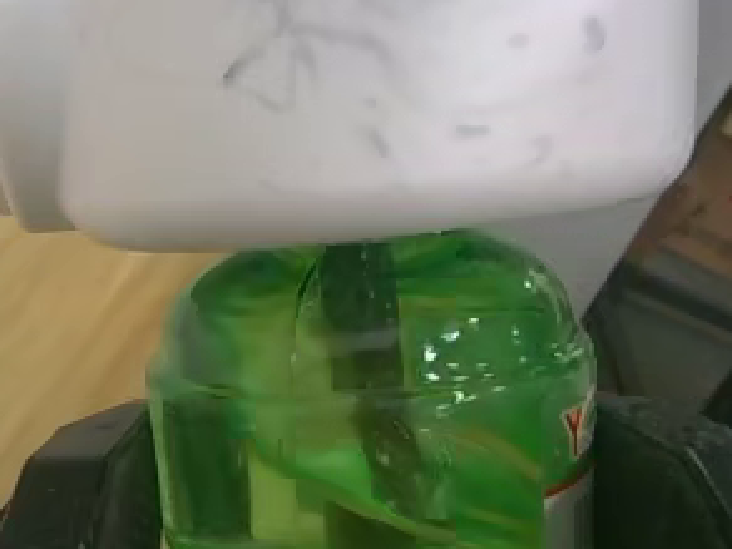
Q1. What is the depth value of the point at (309,271)?
A1. 8.2 cm

Q2. Where along the depth axis is the green liquid bottle at (374,449), counting from the camera?
A2. 8.2 cm

Q3. how far away is the point at (134,282) from the camera in this shot
A3. 40.9 cm

Q4. What's the camera-distance offset of the point at (38,322) beyond the point at (304,537)?
A4. 27.3 cm

Q5. Can you measure the point at (304,537) to the green liquid bottle at (374,449)?
A5. 1.0 cm

